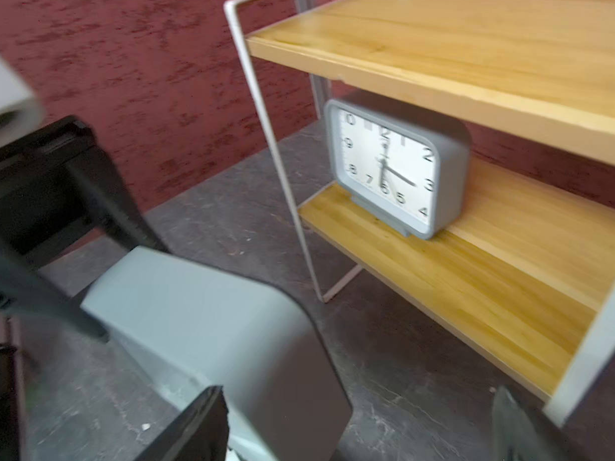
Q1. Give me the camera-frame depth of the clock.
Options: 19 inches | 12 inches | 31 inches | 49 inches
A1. 12 inches

